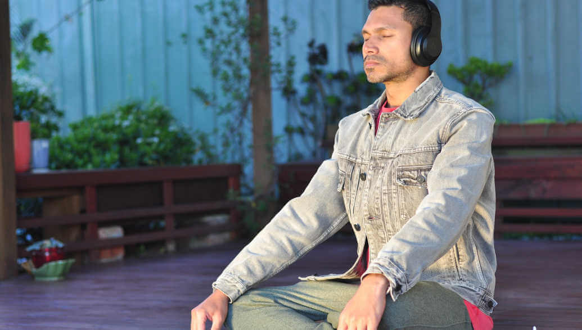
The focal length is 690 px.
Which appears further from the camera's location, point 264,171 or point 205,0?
point 205,0

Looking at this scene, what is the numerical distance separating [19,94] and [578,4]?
15.8 feet

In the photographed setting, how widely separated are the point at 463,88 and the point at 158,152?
2.80 metres

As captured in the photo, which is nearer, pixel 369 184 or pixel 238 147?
pixel 369 184

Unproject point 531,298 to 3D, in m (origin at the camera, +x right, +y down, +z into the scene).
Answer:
(1.19, 0.67, 3.42)

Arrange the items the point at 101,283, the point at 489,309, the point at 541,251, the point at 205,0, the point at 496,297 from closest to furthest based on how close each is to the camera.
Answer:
1. the point at 489,309
2. the point at 496,297
3. the point at 101,283
4. the point at 541,251
5. the point at 205,0

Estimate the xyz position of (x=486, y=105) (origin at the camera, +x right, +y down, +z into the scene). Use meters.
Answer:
(1.73, -0.53, 6.06)

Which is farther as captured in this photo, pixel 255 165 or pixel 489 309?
pixel 255 165

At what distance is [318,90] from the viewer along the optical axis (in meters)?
6.74

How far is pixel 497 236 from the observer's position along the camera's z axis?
223 inches

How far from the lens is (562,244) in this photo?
5227mm

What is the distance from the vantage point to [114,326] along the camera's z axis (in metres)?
3.03

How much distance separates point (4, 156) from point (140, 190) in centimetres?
126

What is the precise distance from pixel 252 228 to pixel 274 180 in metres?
0.47

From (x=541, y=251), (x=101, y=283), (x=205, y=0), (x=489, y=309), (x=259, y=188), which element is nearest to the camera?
(x=489, y=309)

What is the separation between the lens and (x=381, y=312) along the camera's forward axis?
157 cm

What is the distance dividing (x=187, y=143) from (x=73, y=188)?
4.76ft

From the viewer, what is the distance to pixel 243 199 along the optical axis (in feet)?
19.7

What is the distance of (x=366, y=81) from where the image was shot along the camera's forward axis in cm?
638

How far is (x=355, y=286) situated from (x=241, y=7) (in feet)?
15.9

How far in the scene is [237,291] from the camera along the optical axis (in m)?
1.92

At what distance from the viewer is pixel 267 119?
590 centimetres

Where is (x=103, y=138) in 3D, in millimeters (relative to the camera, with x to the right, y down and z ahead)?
(-1609, -227, 5902)
